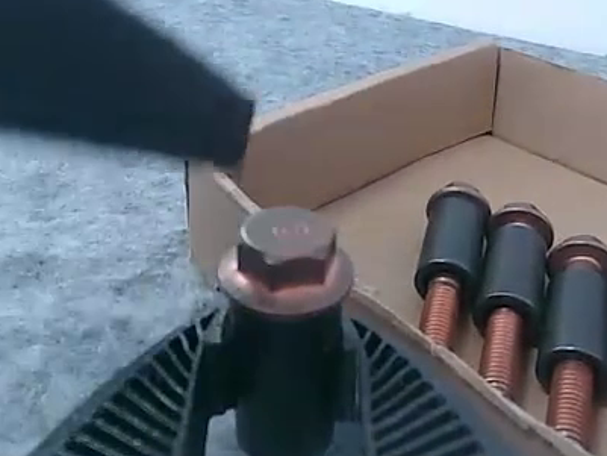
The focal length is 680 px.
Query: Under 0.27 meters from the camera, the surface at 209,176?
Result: yes
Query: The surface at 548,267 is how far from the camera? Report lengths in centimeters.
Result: 20.2 centimeters
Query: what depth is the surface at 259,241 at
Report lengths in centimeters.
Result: 10.6 centimeters
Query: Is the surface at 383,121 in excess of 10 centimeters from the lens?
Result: yes
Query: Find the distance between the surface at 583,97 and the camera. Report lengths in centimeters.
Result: 25.6 centimeters
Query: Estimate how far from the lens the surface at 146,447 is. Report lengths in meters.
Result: 0.089 meters
